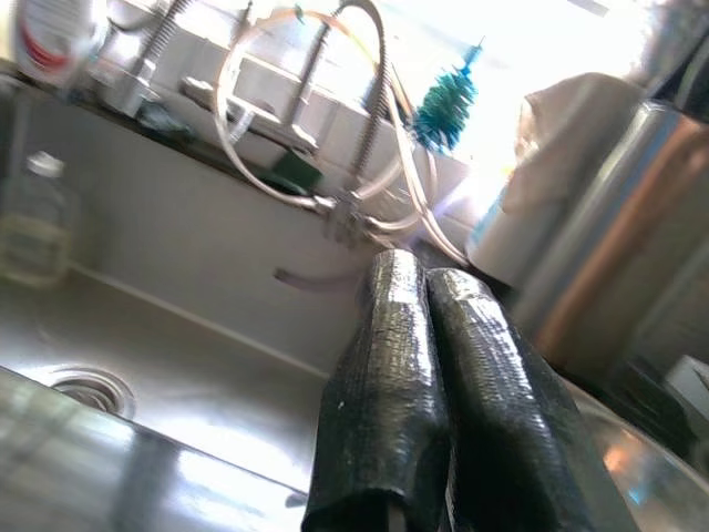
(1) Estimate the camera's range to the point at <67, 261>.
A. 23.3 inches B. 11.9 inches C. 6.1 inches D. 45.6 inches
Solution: A.
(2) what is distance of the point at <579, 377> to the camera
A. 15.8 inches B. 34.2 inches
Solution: A.
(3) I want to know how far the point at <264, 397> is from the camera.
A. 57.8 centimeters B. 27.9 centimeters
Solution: A.
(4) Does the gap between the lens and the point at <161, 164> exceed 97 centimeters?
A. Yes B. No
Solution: B.
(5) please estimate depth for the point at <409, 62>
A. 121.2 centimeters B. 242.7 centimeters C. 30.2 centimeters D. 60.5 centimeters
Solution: D.
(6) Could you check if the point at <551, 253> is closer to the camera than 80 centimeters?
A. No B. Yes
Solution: B.
